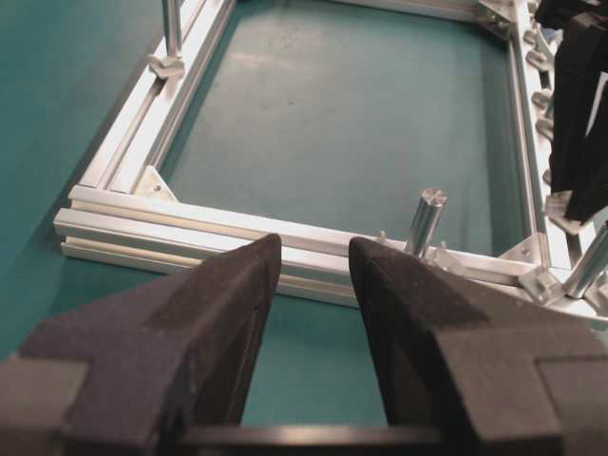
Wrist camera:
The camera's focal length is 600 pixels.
direct distance the upright post located at column 425, row 220–point column 597, row 306 ... 11 cm.
direct distance point column 548, row 261–point column 193, row 319 ... 31 cm.
direct distance point column 143, row 157–point column 71, row 404 ... 32 cm.
direct distance point column 193, row 150–point column 58, row 73 ... 14 cm.
sensor-to-point column 548, row 261 distance ... 34 cm.
distance from camera to point column 597, row 306 ... 32 cm.
